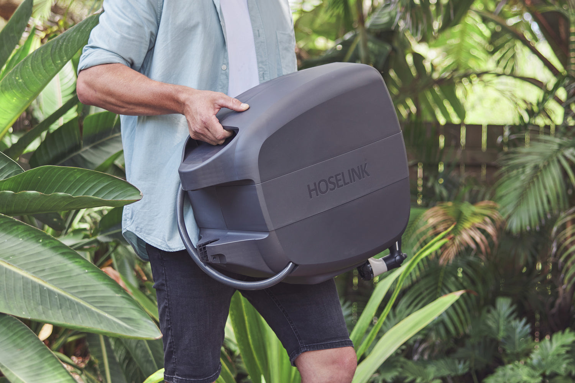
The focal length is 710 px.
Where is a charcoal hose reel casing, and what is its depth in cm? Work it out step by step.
Pixel: (303, 178)
Edges: (193, 255), (394, 114)
Size in pixels = √((394 - 193)² + (255 - 114)²) = 246 px
Physical size ≈ 44.7 cm
Depth = focal length · physical size / size in pixels = 710 · 44.7 / 246 = 129.0 cm
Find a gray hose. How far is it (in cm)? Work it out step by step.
Pixel: (214, 271)
Edges: (176, 215), (266, 287)
Size in pixels = √((266 - 176)² + (287 - 215)²) = 115 px
Physical size ≈ 21.2 cm
Depth = focal length · physical size / size in pixels = 710 · 21.2 / 115 = 130.9 cm
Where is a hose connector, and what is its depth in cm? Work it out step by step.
Pixel: (382, 263)
Edges: (359, 275), (403, 252)
Size in pixels = √((403 - 359)² + (275 - 252)²) = 50 px
Physical size ≈ 10.2 cm
Depth = focal length · physical size / size in pixels = 710 · 10.2 / 50 = 144.8 cm
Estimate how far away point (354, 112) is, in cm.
132.7
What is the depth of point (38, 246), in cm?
147.7
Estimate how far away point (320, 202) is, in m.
1.290
